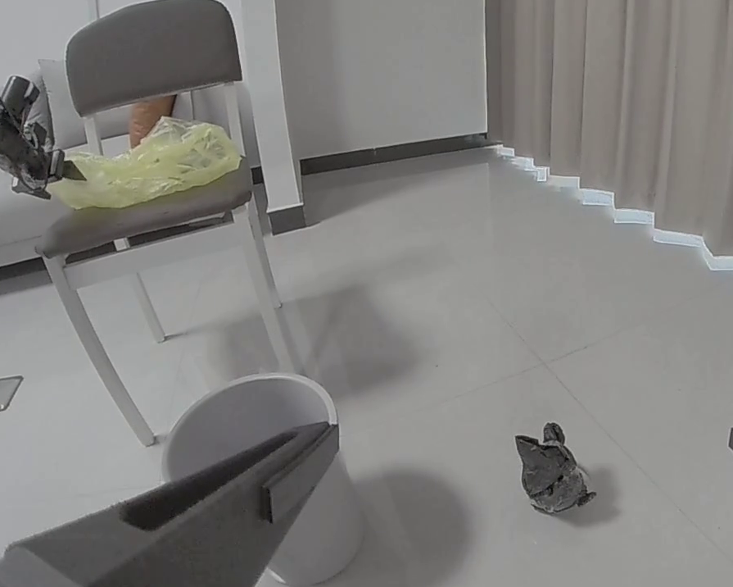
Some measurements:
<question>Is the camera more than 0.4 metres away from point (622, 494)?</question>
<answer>Yes.</answer>
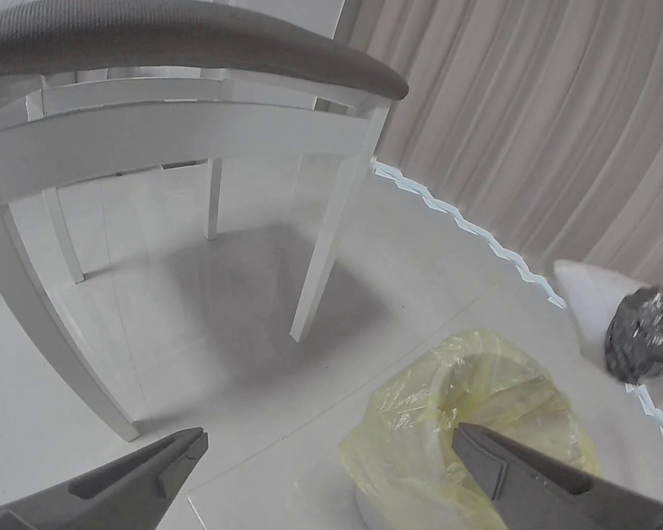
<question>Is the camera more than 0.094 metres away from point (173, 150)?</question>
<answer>Yes.</answer>
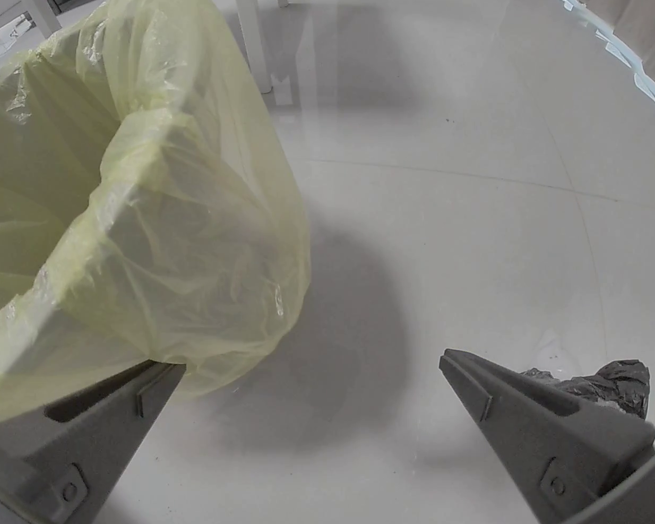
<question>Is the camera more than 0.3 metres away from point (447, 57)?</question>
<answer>Yes.</answer>
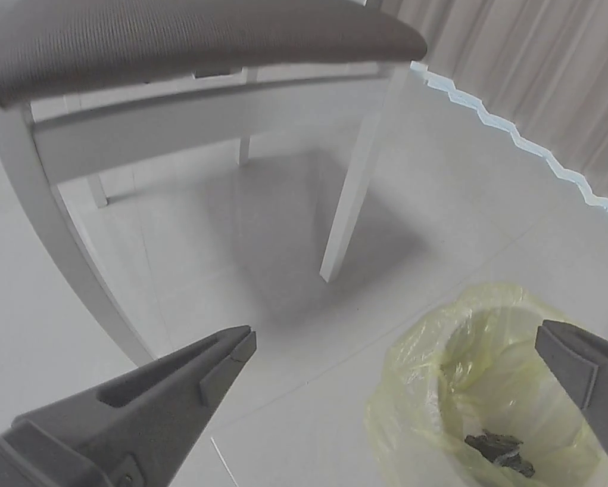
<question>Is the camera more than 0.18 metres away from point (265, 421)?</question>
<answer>Yes.</answer>
